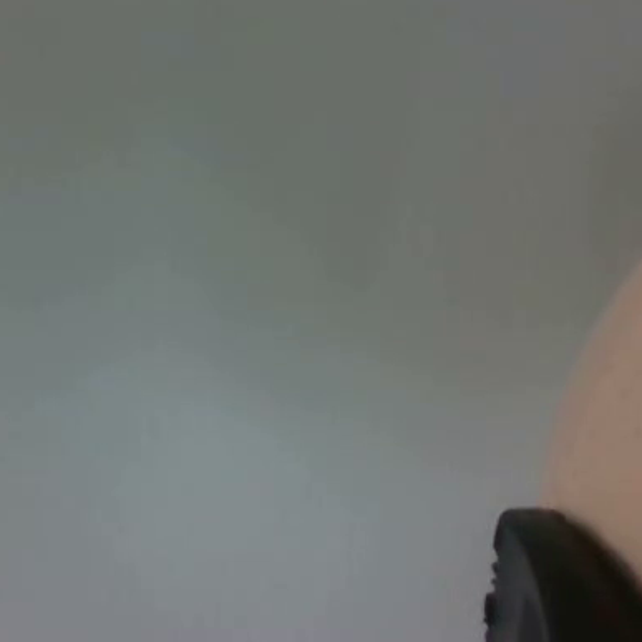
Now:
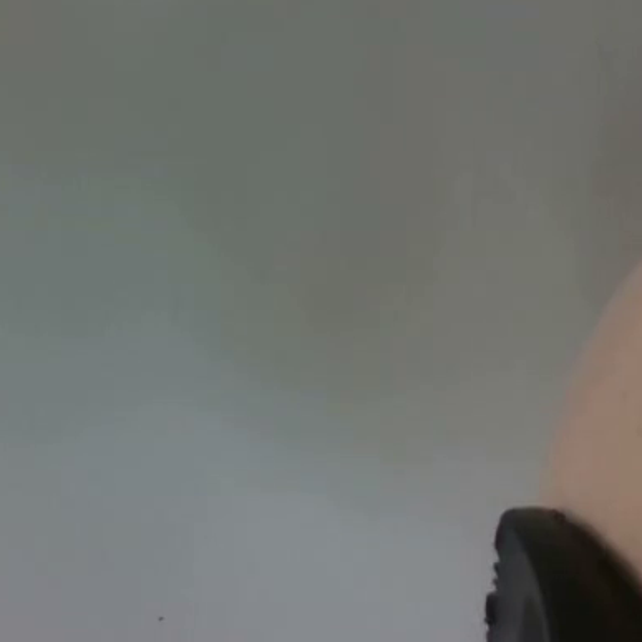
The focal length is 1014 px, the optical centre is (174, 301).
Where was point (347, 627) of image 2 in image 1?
[140, 472]
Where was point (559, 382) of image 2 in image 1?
[366, 229]
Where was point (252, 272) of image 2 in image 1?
[53, 90]
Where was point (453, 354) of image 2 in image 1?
[259, 192]
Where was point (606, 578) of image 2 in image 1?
on the gripper
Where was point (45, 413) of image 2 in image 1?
out of view
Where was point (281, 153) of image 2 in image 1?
out of view
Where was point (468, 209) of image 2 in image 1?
[281, 41]
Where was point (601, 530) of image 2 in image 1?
on the gripper
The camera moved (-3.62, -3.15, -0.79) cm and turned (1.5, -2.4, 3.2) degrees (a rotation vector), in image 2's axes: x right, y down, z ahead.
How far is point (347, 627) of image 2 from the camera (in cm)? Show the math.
Match in image 1: (140, 472)
Lens distortion: small
With the camera's turn undone = (140, 472) rotated by (-1.5, 2.4, -3.2) degrees = (193, 500)
Parallax in x = 193 - 347 = -154 px
Pixels from centre = 193 - 174 = 19 px
Depth = (focal length × move right - pixels from centre × move ahead) / parallax = (1014 × (-3.62) - 19 × (-0.79)) / (-154) = (-3670.68 - (-15.01)) / (-154) = -3655.67 / (-154) = 23.7 cm
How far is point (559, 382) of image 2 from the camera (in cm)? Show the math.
Match in image 1: (366, 229)
Lens distortion: small
With the camera's turn undone = (366, 229) rotated by (-1.5, 2.4, -3.2) degrees = (406, 243)
Parallax in x = 406 - 559 = -153 px
Pixels from centre = 406 - 174 = 232 px
Depth = (focal length × move right - pixels from centre × move ahead) / parallax = (1014 × (-3.62) - 232 × (-0.79)) / (-153) = (-3670.68 - (-183.28)) / (-153) = -3487.4 / (-153) = 22.8 cm
